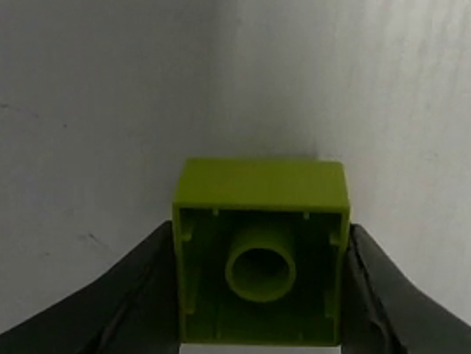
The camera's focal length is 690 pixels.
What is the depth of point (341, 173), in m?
0.138
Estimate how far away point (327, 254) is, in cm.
13.7
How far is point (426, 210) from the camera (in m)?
0.159
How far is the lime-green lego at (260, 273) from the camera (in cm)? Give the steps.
Real size ~ 3.7 cm
Endpoints: (260, 159), (260, 344)
Size in the image = 344 - 159 = 185 px
Distance from the camera = focal length * real size / size in the image = 690 * 3.7 / 185 = 13.8 cm
